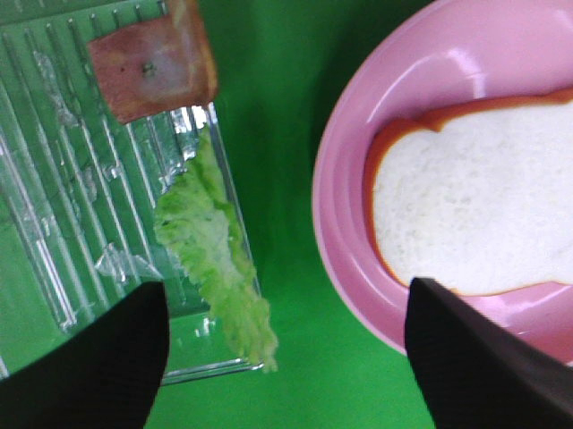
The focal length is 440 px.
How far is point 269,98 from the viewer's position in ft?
0.740

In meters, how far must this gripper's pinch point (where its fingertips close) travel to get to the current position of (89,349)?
0.052

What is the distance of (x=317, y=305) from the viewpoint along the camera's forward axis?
260 millimetres

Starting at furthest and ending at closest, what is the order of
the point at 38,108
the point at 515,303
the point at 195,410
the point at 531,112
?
the point at 195,410, the point at 515,303, the point at 38,108, the point at 531,112

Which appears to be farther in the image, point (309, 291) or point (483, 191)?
point (309, 291)

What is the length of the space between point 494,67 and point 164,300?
7.43 inches

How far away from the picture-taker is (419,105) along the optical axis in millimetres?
221

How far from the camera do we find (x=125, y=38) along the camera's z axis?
0.694 feet

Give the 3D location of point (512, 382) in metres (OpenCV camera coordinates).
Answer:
(0.036, 0.030, 0.071)

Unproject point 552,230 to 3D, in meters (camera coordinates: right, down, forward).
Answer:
(0.135, 0.018, 0.224)

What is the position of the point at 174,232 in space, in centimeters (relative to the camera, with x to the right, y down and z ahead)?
(-6.1, 2.1, 24.2)

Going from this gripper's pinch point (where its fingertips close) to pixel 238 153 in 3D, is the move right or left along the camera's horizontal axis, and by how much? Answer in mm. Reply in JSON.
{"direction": "left", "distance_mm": 24}

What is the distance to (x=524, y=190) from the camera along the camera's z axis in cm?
21.7

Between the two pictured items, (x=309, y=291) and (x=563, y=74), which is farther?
(x=309, y=291)

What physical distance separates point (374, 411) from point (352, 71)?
0.690 ft

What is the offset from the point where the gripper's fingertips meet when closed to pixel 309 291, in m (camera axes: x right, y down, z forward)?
(0.014, 0.025, 0.137)

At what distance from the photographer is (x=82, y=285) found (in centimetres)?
25.2

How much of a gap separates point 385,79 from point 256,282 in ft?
0.425

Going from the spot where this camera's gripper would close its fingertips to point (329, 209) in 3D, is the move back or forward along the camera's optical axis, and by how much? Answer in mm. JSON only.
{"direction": "forward", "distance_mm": 104}

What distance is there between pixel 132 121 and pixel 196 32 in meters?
0.104

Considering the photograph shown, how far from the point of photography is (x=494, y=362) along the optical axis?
0.255ft

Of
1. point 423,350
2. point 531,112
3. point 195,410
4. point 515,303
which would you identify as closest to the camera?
point 423,350

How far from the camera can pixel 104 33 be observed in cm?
21.4

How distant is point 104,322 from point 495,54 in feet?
0.676

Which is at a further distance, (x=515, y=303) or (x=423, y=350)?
(x=515, y=303)

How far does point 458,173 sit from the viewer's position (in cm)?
21.4

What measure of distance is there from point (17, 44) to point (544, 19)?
24.9 centimetres
